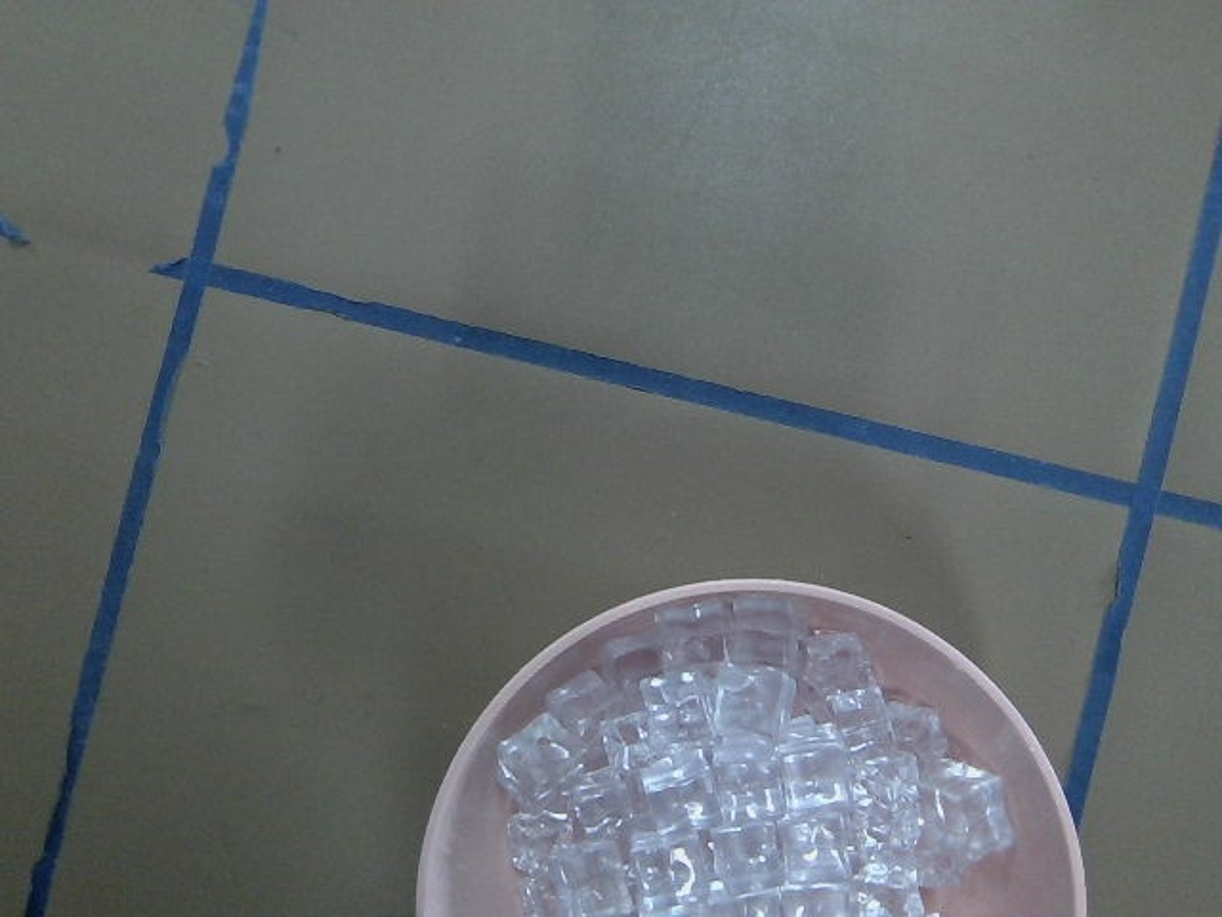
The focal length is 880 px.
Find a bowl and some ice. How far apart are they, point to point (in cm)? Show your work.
Bowl: pixel (468, 879), depth ≈ 30.0 cm
Ice: pixel (745, 849), depth ≈ 30.4 cm
Offset in the image plane ≈ 9.5 cm
Depth offset = 30.4 - 30.0 = 0.4 cm
Straight-line distance = sqrt(offset in the image plane^2 + depth offset^2) = sqrt(9.5^2 + 0.4^2) = 9.5 cm
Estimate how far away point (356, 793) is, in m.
0.367
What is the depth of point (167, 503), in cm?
37.1
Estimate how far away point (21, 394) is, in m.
0.373
